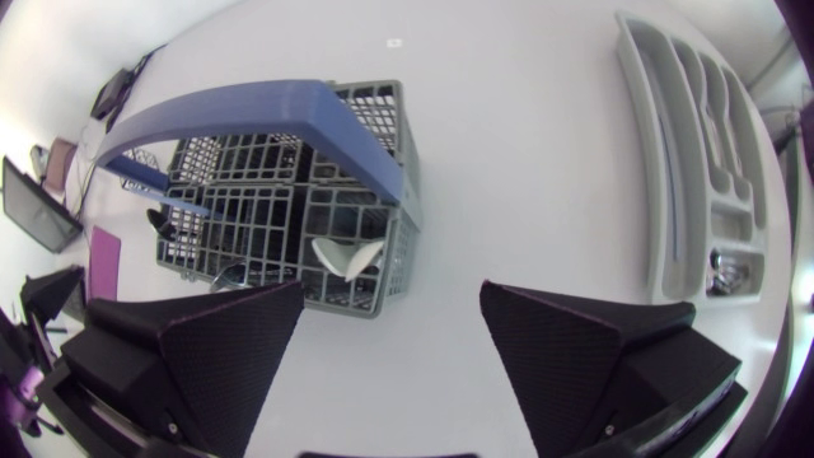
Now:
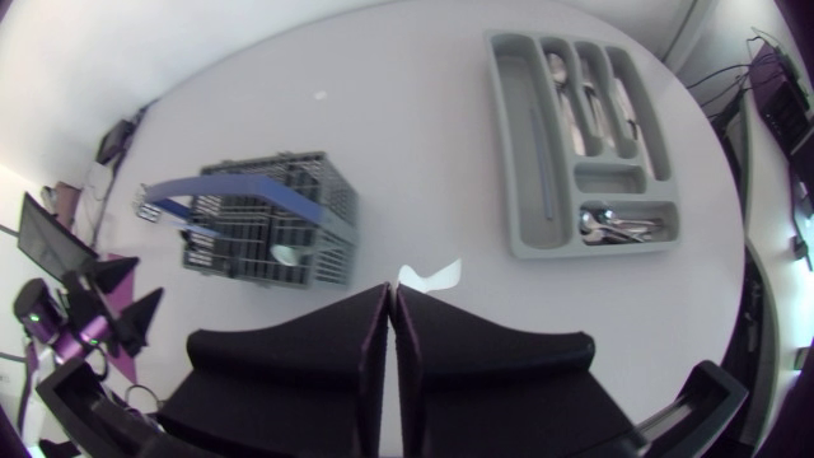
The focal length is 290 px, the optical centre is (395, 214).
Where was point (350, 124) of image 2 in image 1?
[443, 86]
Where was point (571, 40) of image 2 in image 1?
[695, 48]
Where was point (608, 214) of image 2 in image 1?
[719, 260]
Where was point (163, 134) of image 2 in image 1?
[167, 82]
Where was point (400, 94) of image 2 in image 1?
[513, 60]
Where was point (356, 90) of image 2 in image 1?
[450, 43]
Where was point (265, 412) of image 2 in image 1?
on the gripper
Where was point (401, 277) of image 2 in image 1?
hidden
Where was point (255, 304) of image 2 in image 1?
hidden
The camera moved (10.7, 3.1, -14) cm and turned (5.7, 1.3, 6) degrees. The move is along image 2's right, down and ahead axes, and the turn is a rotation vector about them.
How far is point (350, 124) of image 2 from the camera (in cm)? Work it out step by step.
In image 1: (443, 86)
Lens distortion: too large to triangulate
Depth: about 45.3 cm
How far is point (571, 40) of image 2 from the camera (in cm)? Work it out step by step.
In image 1: (695, 48)
Lens distortion: too large to triangulate
Depth: about 35.3 cm
